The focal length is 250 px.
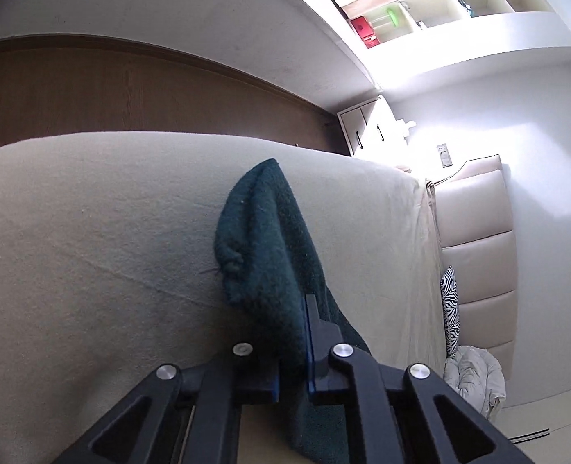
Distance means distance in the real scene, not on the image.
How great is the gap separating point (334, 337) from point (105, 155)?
0.124m

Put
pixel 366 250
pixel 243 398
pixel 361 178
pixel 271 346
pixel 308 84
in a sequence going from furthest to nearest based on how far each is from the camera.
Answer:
1. pixel 308 84
2. pixel 361 178
3. pixel 366 250
4. pixel 271 346
5. pixel 243 398

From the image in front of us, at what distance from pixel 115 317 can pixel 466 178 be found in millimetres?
1795

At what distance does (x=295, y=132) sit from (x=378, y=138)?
52.0cm

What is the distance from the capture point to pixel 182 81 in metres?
0.733

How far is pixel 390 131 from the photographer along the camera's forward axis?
1.305m

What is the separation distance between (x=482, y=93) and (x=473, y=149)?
1.479 feet

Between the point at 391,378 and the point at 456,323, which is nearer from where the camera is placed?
the point at 391,378

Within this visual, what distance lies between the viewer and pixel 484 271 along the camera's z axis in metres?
1.269

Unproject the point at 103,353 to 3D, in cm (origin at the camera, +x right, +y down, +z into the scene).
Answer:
(-7.0, 4.6, 6.8)

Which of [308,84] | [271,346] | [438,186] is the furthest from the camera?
[438,186]

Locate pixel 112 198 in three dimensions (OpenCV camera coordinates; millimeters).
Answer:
(-73, -14, 87)

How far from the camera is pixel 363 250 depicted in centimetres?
27.1

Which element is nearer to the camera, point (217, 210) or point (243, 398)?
point (243, 398)

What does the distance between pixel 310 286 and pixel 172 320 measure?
8.4 cm

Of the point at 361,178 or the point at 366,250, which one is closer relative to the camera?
the point at 366,250

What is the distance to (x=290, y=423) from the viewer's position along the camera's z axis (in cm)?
12.1

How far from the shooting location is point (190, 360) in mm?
98

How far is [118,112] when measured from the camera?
538 mm

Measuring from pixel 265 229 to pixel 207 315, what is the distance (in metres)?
0.050

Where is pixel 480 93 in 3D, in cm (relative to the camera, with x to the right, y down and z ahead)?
(137.7, -99.4, 116.7)

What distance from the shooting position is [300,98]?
129.6cm

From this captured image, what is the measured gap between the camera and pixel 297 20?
0.614 m
